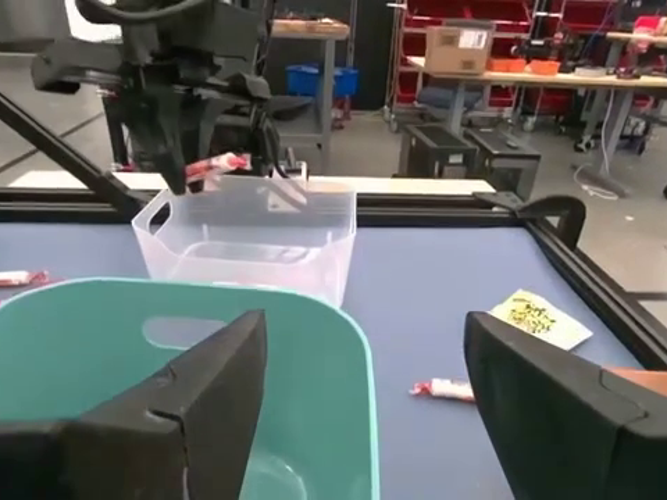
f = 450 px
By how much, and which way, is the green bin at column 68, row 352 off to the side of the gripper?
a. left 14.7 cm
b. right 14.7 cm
a.

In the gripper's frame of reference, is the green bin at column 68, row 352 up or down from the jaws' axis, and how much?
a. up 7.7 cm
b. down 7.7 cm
b.

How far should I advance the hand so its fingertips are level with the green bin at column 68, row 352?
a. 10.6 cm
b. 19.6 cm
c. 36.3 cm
a.

